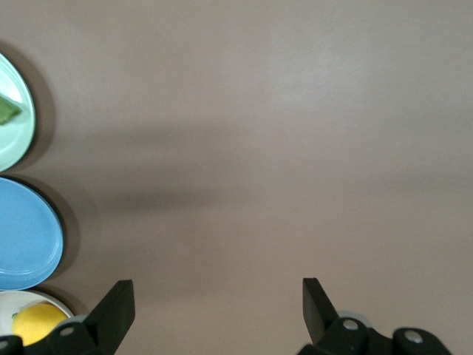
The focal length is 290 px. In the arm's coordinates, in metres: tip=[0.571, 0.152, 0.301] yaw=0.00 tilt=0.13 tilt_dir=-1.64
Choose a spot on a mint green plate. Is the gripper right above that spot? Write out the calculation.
Mint green plate: pixel (17, 132)
Going straight down, the gripper lands at: (231, 169)
Gap right in the picture ≈ -0.327 m
Gap up in the picture ≈ 0.064 m
Picture right, in the arm's axes = (cos(yaw), sin(yaw)) = (cos(0.00), sin(0.00)) = (1.000, 0.000)
Picture up, in the arm's axes = (-sin(yaw), cos(yaw)) = (0.000, 1.000)
Move = gap right * picture right + gap up * picture up = -0.327 * (1.000, 0.000) + 0.064 * (0.000, 1.000) = (-0.327, 0.064) m
New position = tip + move = (0.571, 0.152) + (-0.327, 0.064) = (0.244, 0.216) m
Distance to move = sqrt((-0.327)^2 + 0.064^2) = 0.333 m
Lined up (within 0.02 m)? 0.333 >= 0.02, so no
